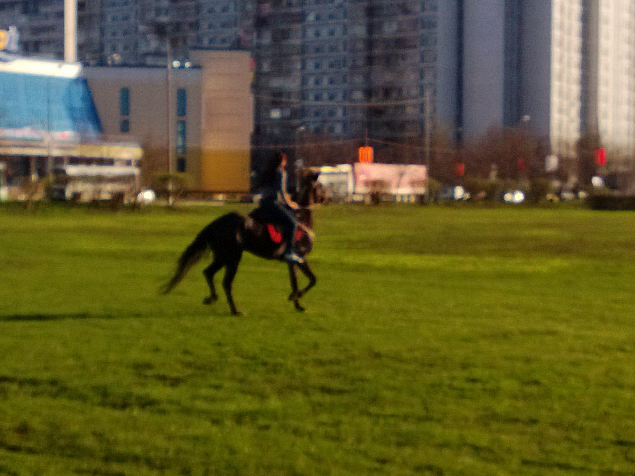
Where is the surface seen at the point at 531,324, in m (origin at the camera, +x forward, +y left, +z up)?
(12.37, -2.62, -1.05)

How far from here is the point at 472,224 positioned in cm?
4377

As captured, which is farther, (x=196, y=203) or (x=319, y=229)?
(x=196, y=203)

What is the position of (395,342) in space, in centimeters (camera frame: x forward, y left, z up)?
(1078, -83, -111)

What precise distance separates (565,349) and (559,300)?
16.0 ft

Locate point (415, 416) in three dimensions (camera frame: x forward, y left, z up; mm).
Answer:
(7186, -697, -1270)

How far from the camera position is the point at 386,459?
602 centimetres

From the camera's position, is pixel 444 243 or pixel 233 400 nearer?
pixel 233 400

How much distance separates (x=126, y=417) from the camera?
712 cm

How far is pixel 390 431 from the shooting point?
22.1ft

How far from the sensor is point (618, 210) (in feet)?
218

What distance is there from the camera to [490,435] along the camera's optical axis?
6.64m

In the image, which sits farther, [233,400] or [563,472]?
[233,400]

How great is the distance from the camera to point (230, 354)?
32.6 feet

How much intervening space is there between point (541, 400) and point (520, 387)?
513 millimetres

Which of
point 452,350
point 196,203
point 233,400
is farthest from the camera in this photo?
point 196,203

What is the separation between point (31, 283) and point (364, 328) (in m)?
7.35

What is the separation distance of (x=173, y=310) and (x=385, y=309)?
286 cm

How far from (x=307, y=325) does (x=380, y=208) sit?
185 ft

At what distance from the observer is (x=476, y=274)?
1962 centimetres

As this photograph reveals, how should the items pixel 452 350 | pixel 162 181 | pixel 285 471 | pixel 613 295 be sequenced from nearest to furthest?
pixel 285 471, pixel 452 350, pixel 613 295, pixel 162 181

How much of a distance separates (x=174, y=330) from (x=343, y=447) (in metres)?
5.56

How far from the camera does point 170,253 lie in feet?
80.9
